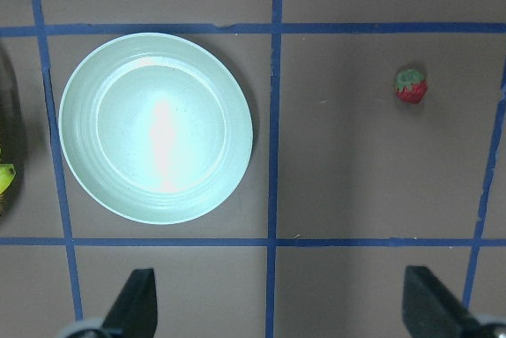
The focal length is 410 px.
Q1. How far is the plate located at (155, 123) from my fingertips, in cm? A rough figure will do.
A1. 31

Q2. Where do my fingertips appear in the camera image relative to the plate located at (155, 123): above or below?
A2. below

